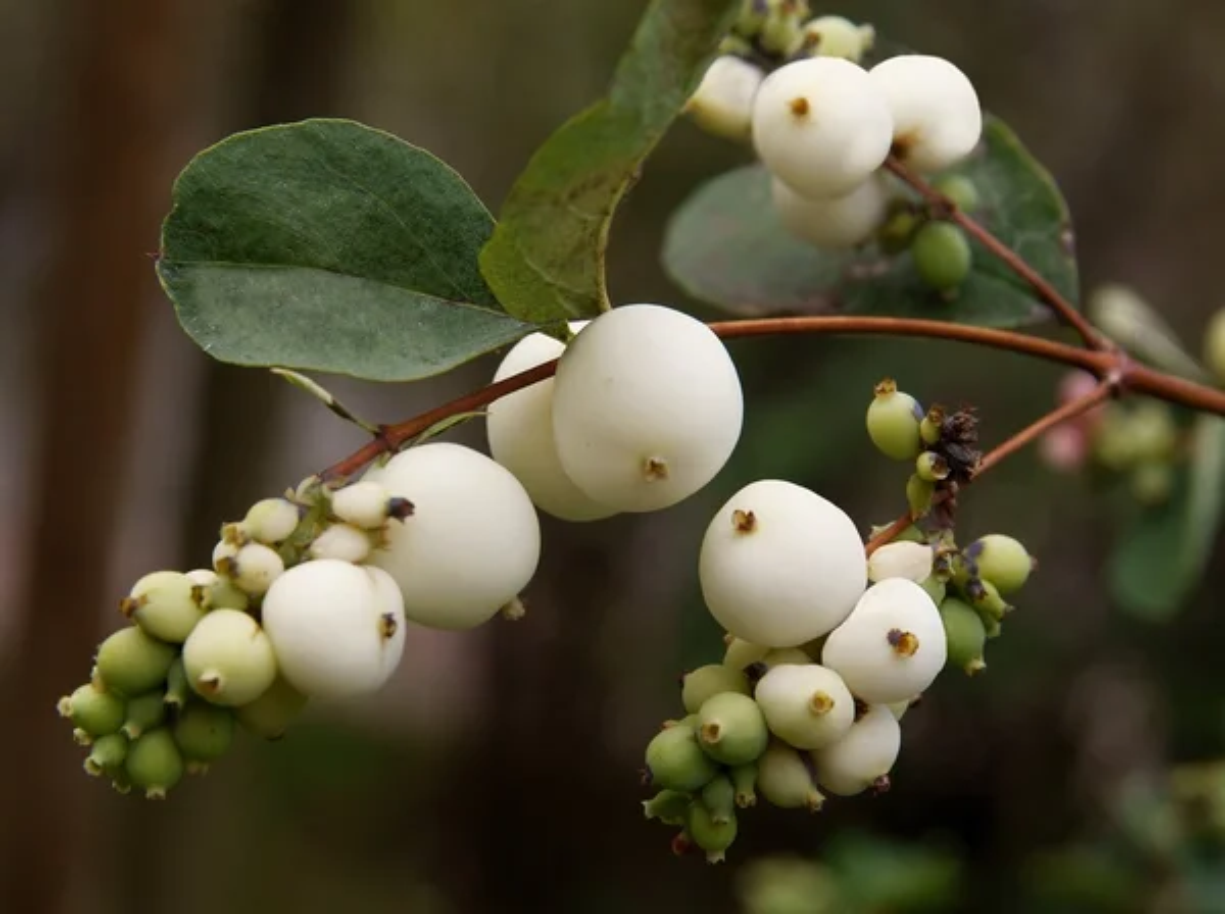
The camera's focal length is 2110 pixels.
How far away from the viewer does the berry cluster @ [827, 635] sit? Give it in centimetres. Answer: Looks like 13.1cm.
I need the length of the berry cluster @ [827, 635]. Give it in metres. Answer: It's 0.032m long.
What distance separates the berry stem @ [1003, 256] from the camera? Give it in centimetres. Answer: The berry stem @ [1003, 256] sits about 17.1cm away.
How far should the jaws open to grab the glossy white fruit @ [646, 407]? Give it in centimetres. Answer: I'd estimate 1.2cm.
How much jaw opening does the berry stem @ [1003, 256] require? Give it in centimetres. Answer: roughly 0.1cm
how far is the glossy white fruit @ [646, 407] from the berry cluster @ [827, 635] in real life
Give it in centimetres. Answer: approx 1.9cm
